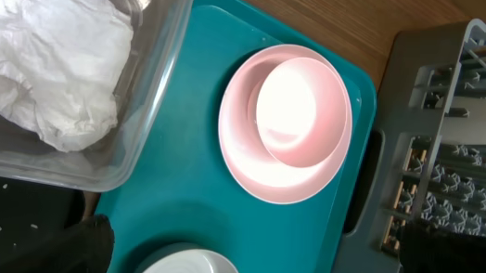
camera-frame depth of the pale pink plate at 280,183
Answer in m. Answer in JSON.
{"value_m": 0.373}
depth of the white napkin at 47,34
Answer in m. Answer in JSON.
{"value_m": 0.230}
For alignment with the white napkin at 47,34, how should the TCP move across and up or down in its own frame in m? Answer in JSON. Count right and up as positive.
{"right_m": -0.162, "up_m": 0.033}
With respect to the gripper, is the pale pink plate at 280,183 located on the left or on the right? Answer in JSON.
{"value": "right"}
